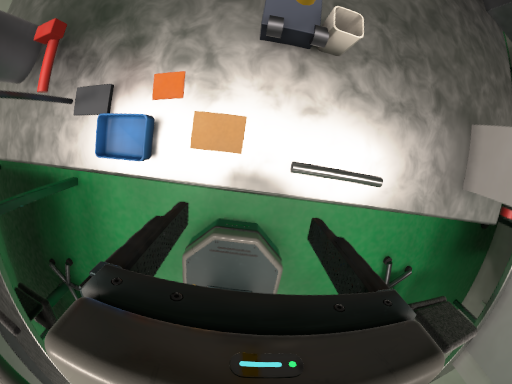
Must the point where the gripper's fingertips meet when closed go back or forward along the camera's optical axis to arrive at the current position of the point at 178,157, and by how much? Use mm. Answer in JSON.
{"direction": "forward", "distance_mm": 145}

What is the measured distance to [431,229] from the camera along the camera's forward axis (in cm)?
137.3

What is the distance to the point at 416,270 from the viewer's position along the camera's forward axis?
146.8 cm

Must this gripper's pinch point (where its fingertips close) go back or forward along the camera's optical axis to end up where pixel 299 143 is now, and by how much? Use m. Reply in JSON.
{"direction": "forward", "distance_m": 0.146}

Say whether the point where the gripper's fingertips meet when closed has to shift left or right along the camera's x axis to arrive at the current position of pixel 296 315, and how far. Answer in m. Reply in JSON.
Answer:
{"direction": "right", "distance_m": 0.020}

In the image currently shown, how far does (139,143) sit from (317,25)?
0.36 meters

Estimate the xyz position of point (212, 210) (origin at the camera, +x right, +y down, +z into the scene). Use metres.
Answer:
(-0.261, 0.111, 1.264)

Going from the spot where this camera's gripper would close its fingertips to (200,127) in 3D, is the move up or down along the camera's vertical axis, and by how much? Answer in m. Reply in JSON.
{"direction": "up", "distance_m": 0.136}

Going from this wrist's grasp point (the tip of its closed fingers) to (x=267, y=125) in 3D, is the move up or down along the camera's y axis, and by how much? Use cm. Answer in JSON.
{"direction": "up", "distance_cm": 13.9}

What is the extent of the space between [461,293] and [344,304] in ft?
11.16

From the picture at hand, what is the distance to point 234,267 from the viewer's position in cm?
107.1

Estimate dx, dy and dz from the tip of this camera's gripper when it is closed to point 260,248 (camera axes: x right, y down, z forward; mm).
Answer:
(29, 255, 843)

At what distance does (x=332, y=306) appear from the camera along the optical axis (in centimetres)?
6.8

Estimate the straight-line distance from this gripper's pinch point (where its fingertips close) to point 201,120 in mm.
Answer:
213

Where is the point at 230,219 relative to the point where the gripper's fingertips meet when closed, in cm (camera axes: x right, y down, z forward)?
(-14.8, 13.7, 107.5)

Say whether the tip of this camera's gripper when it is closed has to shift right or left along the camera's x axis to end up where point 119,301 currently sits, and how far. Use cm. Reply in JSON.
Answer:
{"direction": "left", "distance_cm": 3.8}

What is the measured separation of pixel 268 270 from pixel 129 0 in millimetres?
1205

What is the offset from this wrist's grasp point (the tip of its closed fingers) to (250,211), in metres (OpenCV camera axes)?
(-0.027, 0.087, 1.067)

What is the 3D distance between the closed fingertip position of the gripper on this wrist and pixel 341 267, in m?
0.10

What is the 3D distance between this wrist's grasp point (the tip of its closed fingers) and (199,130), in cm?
20.6
